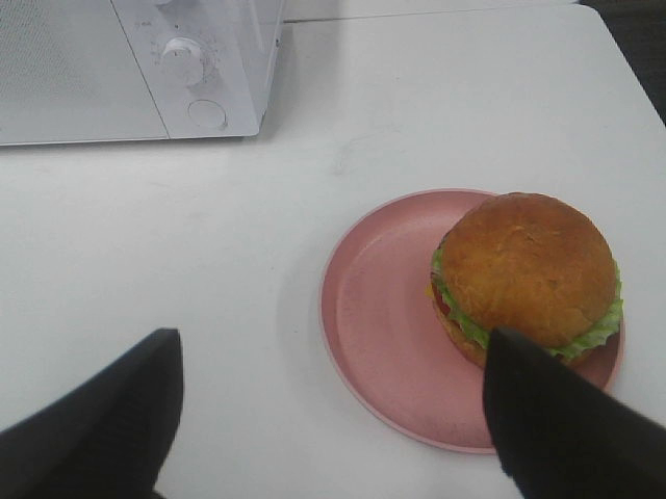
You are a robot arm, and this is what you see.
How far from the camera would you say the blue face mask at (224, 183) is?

Blue face mask not found.

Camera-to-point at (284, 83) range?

60.5 cm.

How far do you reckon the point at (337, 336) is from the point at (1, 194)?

38.1 cm.

